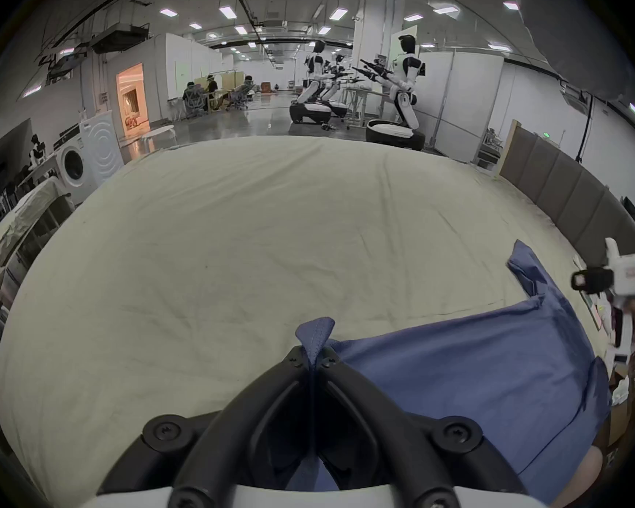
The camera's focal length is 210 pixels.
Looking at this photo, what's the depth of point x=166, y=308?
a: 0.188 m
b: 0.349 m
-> a
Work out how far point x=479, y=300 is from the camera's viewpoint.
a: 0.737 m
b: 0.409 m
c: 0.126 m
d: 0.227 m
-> d
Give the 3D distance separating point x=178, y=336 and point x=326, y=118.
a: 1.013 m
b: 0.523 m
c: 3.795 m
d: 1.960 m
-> c
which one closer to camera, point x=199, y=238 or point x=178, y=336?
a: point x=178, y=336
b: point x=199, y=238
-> a
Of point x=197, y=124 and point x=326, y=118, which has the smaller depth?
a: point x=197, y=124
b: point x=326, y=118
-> b
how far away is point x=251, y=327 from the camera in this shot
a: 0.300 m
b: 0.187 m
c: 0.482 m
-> b
